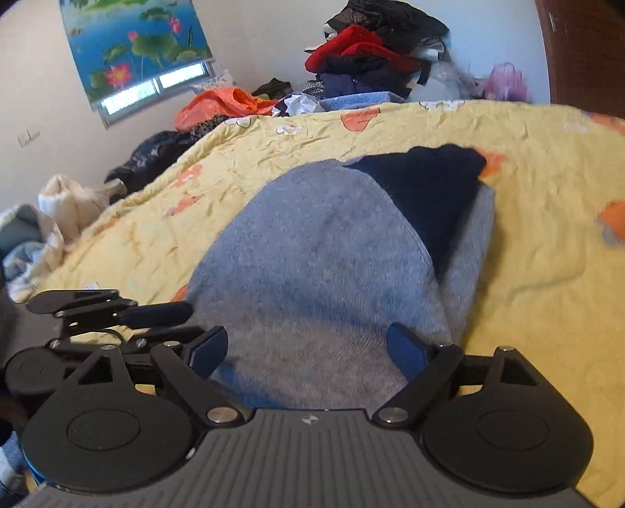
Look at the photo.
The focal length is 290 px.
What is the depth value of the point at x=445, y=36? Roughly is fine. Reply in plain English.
The photo places the point at x=445, y=36 at a depth of 148 centimeters.
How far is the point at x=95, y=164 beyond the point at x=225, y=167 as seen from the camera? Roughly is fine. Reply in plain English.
With the point at x=225, y=167 set to zero depth, the point at x=95, y=164 sits at 103 centimeters.
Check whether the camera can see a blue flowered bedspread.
No.
